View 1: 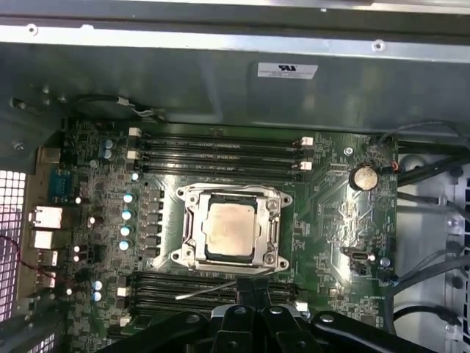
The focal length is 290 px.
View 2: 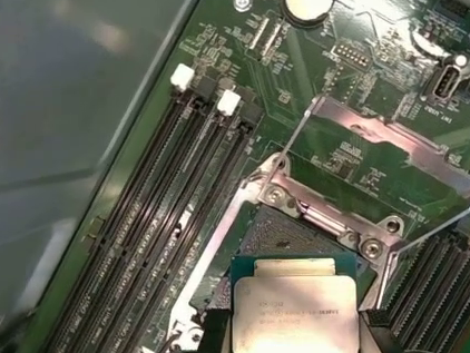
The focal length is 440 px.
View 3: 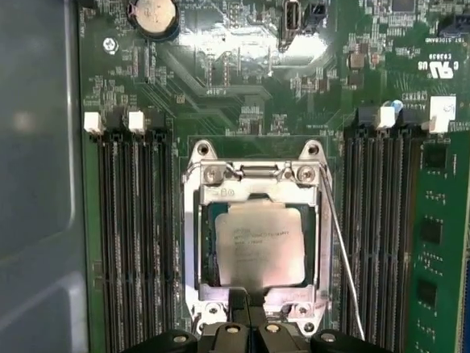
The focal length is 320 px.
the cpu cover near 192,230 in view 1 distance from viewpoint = 25 cm
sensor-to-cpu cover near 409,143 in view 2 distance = 18 cm
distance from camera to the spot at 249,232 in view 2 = 19 cm
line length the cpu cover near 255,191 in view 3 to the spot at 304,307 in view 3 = 7 cm
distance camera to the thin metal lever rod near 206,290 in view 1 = 25 cm
